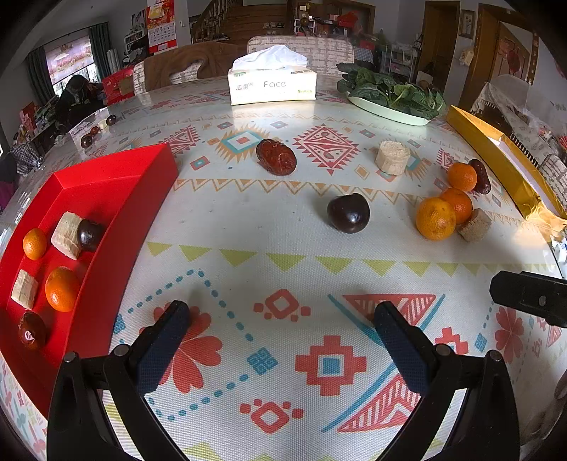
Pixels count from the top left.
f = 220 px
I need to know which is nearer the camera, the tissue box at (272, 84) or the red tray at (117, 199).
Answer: red tray
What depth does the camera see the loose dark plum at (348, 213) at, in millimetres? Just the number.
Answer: 132
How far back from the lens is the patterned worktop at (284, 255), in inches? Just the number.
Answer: 5.4
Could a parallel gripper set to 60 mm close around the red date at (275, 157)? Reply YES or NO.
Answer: YES
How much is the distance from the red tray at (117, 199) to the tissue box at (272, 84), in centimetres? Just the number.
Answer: 27.0
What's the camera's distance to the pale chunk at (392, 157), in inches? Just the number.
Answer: 6.9
